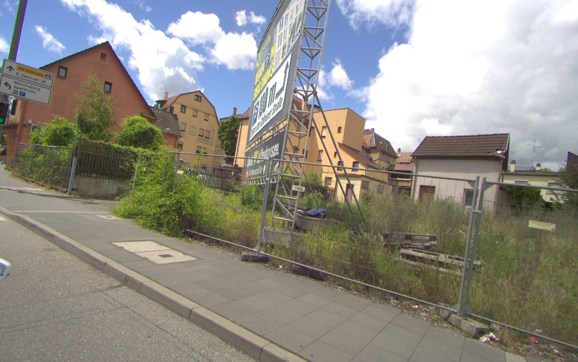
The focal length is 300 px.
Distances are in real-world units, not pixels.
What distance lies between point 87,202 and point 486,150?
19.8 metres

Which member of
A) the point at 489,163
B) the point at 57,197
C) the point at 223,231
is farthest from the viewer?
the point at 489,163

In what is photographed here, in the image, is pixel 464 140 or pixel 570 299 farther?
pixel 464 140

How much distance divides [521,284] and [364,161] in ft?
103

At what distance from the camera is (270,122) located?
9.10 meters

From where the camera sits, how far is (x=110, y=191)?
1383 cm

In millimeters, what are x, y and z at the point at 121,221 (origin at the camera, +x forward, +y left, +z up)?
(8187, 4665, -855)

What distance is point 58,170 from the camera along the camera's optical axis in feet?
45.3

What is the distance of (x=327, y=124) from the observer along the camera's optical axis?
22.9ft

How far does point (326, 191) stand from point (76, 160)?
19.7m

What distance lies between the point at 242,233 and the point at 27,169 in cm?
1666

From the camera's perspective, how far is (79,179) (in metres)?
12.8

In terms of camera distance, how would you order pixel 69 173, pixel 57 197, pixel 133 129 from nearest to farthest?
pixel 57 197 < pixel 69 173 < pixel 133 129

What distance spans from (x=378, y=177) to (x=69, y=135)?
27.2m

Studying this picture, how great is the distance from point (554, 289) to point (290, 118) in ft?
19.5

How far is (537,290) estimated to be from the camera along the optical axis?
484 centimetres

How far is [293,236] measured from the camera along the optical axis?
672 cm

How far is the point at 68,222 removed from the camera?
6925mm

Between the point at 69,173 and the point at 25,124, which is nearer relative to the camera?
the point at 69,173

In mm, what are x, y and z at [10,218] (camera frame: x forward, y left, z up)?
(6811, 6411, -657)

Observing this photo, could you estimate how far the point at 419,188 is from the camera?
19.0 meters

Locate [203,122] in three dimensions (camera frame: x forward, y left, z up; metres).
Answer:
(54.33, 15.83, 11.66)

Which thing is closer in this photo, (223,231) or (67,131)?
(223,231)
